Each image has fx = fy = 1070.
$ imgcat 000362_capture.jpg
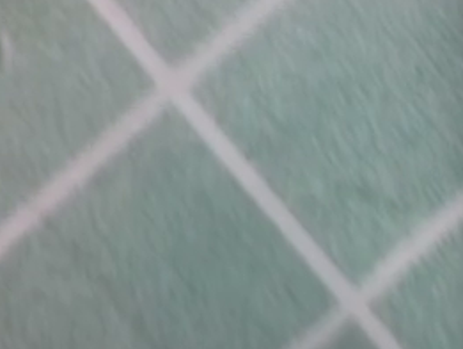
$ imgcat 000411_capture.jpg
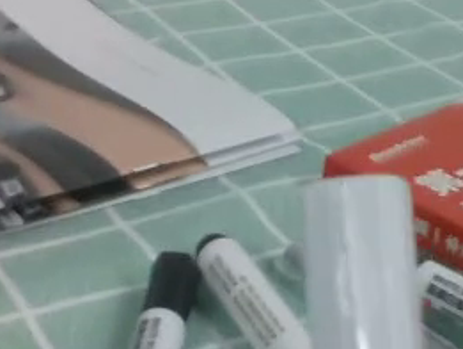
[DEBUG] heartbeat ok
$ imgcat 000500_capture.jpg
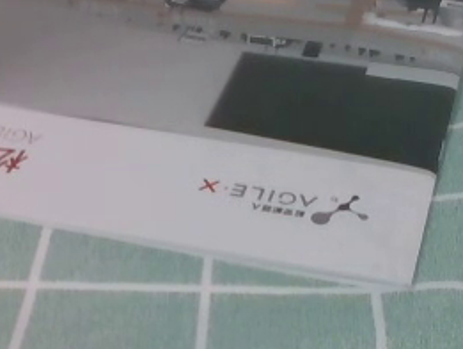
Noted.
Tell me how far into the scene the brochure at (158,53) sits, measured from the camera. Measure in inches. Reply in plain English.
The camera sees the brochure at (158,53) at a depth of 15.8 inches.
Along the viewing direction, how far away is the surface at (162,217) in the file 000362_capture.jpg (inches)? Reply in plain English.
From the lens, the surface at (162,217) in the file 000362_capture.jpg is about 6.1 inches away.
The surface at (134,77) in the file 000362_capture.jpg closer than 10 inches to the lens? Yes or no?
yes
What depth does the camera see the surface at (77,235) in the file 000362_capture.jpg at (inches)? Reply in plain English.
Relative to the camera, the surface at (77,235) in the file 000362_capture.jpg sits at a depth of 6.1 inches.
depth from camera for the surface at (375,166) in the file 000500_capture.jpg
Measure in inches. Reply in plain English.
From where the picture was taken, the surface at (375,166) in the file 000500_capture.jpg is about 13.7 inches away.
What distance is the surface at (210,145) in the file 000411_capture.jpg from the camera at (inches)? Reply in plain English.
Along the camera's viewing axis, the surface at (210,145) in the file 000411_capture.jpg is 17.1 inches out.
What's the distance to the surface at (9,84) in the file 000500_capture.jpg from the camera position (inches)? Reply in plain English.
From where the picture was taken, the surface at (9,84) in the file 000500_capture.jpg is about 15.2 inches away.
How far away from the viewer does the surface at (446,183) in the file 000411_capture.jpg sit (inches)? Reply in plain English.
The surface at (446,183) in the file 000411_capture.jpg appears at a camera distance of 15.6 inches.
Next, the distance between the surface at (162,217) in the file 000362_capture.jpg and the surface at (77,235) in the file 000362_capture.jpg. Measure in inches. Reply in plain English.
Going straight from the surface at (162,217) in the file 000362_capture.jpg to the surface at (77,235) in the file 000362_capture.jpg covers 0.5 inches.
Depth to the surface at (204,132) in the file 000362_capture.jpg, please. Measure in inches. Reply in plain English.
The estimated depth of the surface at (204,132) in the file 000362_capture.jpg from the camera is 6.0 inches.
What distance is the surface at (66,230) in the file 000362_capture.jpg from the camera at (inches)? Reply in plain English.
The camera's distance to the surface at (66,230) in the file 000362_capture.jpg comes out to 6.1 inches.
